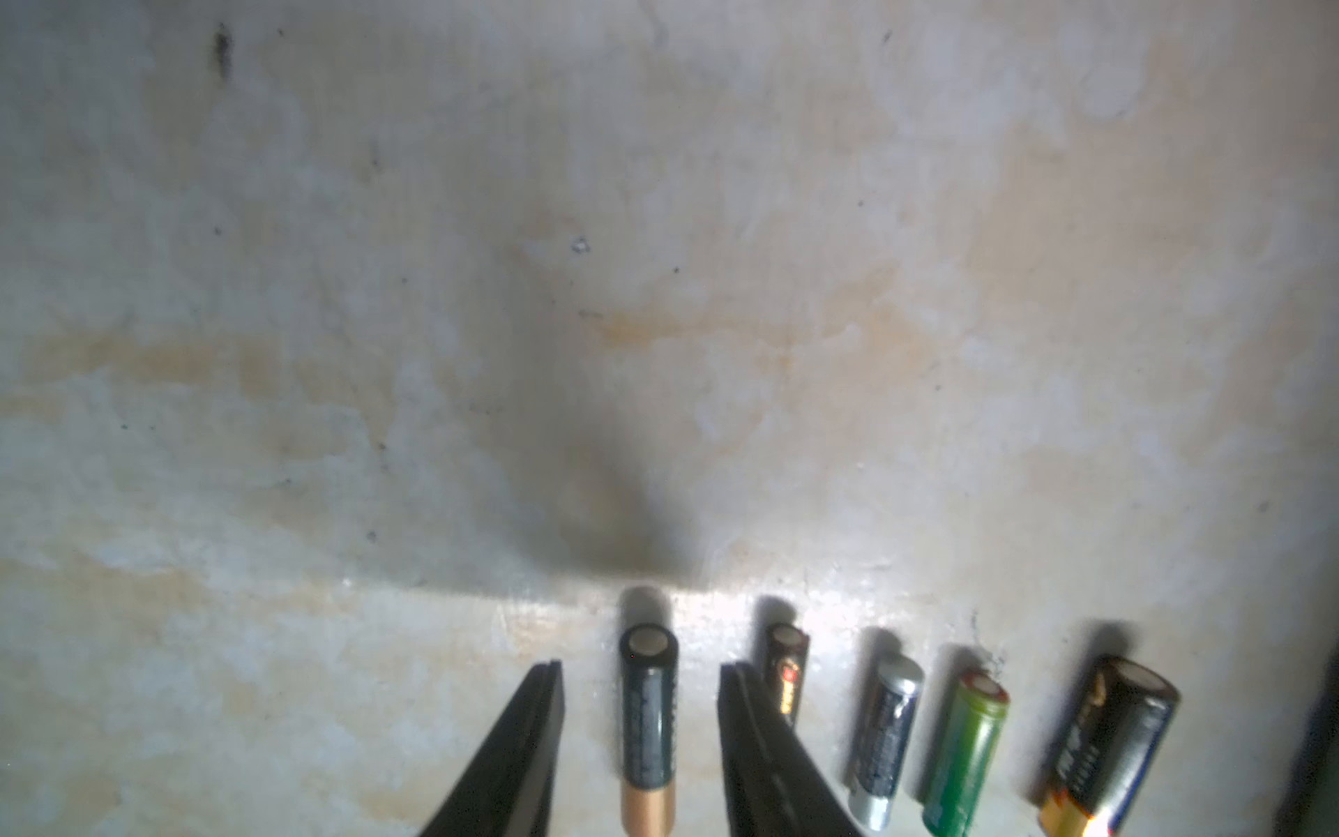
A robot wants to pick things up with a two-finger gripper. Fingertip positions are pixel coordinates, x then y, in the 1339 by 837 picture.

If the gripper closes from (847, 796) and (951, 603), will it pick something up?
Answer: Yes

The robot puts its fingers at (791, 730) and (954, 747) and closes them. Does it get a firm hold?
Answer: No

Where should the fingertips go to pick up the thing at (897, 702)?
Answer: [[831, 800], [961, 596]]

